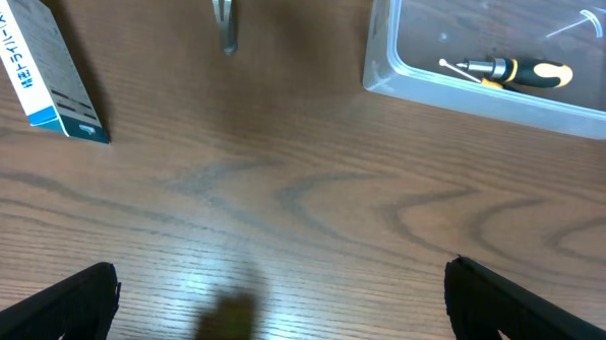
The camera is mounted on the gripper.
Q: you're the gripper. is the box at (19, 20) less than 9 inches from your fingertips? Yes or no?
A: No.
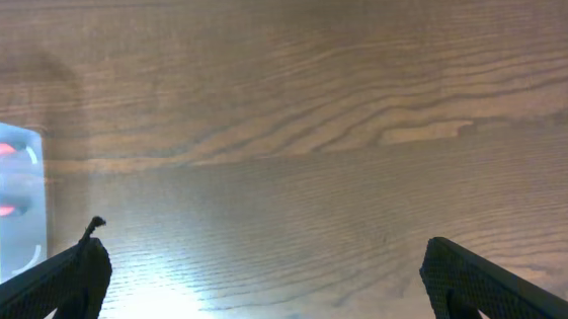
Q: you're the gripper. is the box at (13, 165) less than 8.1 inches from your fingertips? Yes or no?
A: No.
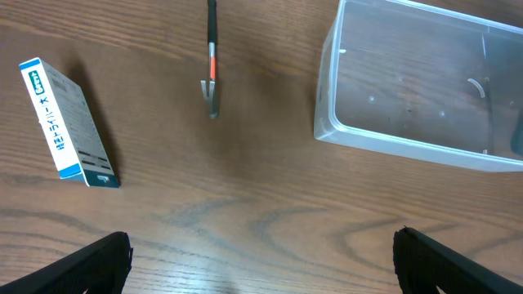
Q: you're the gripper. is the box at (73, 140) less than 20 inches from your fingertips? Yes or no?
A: Yes.
